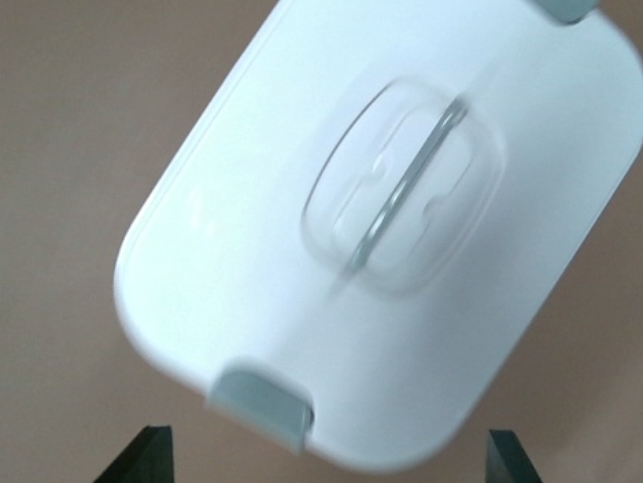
- z offset the spot at pixel [21, 13] from the white lid at [388, 194] (m): 0.099
- estimated depth of the spot at pixel [624, 360] (m): 0.510
- the spot at pixel [424, 288] observed depth (m): 0.320
- camera range to the spot at pixel [398, 59] (m): 0.302
- true distance the spot at pixel [614, 24] to the spot at pixel [480, 357] (m): 0.349
- the spot at pixel [480, 357] camera depth (m): 0.329
- the spot at pixel [614, 24] depth from viewpoint (m): 0.465
- the spot at pixel [624, 360] → the white lid at [388, 194] length (m): 0.362
